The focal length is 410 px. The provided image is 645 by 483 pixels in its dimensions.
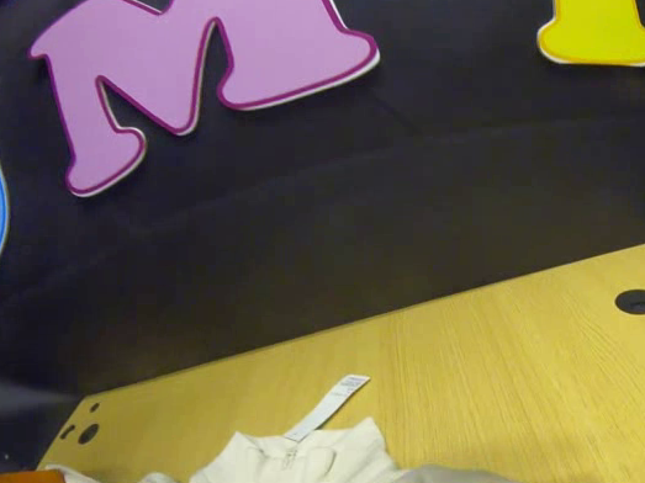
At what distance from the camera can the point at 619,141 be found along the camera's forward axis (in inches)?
15.09

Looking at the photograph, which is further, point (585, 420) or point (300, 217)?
point (300, 217)

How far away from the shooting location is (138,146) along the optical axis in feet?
1.260

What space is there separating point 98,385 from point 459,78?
740mm

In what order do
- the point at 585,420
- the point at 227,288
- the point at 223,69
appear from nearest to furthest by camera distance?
the point at 585,420 < the point at 223,69 < the point at 227,288

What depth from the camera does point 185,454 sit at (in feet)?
1.255

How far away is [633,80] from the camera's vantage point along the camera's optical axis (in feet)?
1.104

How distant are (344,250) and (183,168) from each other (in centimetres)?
21.9

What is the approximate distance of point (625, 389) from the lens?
0.237 metres

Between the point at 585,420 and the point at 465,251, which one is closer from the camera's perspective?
the point at 585,420

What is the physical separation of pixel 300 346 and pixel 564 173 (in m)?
0.432

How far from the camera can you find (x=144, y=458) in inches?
15.60

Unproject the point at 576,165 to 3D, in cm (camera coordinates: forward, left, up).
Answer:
(40.8, -29.7, 12.3)

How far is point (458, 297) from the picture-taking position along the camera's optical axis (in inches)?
19.82

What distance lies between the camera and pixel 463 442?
0.871 feet

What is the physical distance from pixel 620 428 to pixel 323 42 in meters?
0.464

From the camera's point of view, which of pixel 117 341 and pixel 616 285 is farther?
pixel 117 341

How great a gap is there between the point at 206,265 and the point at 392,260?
23.0 centimetres

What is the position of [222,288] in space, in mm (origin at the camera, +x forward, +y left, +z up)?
(495, 129, -62)

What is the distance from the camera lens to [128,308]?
503 millimetres

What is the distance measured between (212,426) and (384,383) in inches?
8.65

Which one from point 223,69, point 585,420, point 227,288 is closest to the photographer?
point 585,420

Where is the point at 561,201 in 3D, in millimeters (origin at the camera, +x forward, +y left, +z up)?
(434, -293, 71)
